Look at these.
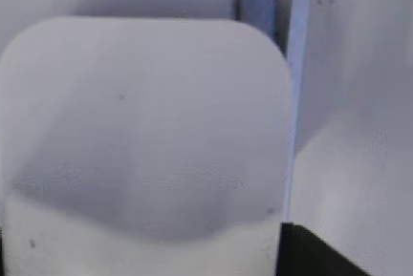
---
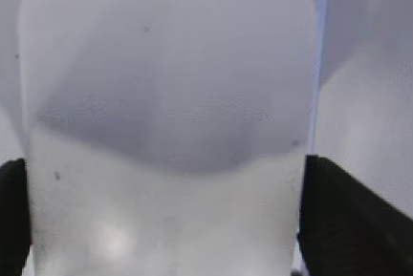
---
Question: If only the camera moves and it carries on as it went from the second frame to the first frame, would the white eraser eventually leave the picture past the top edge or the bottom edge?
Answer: the bottom edge

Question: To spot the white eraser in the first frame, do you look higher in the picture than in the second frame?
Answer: no

